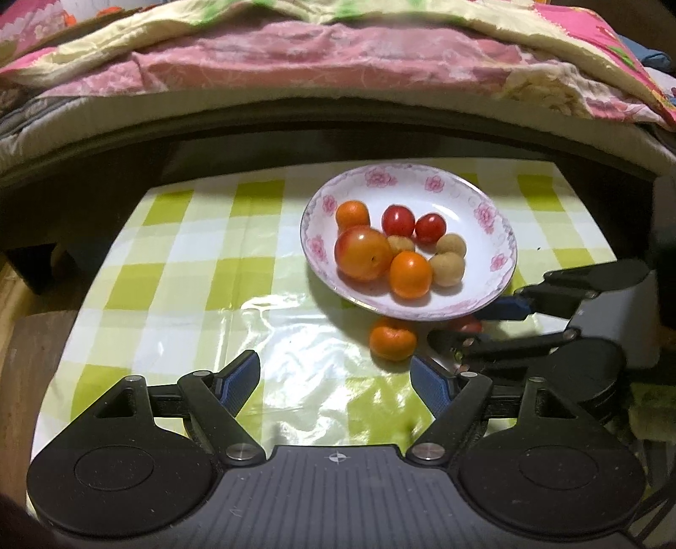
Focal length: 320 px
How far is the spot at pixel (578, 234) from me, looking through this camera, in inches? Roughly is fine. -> About 11 inches
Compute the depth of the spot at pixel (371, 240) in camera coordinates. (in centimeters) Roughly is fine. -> About 23 centimeters
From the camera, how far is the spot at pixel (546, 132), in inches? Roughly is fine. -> About 12 inches
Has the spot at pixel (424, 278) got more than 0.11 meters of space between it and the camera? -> Yep
